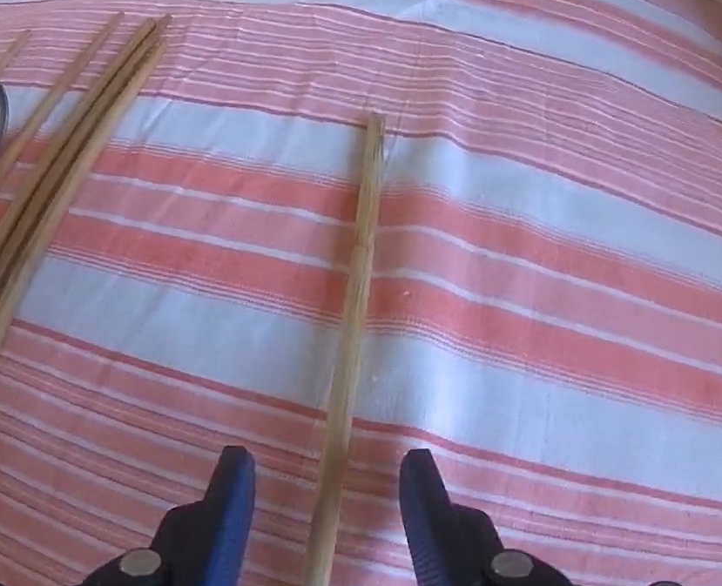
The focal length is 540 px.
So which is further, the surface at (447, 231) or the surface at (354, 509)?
surface at (447, 231)

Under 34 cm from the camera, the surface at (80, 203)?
yes

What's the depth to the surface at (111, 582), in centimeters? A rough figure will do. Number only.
6

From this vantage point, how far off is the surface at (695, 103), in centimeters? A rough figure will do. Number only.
22

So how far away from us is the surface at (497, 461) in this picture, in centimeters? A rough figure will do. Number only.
14

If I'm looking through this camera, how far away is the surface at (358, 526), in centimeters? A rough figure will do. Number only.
13

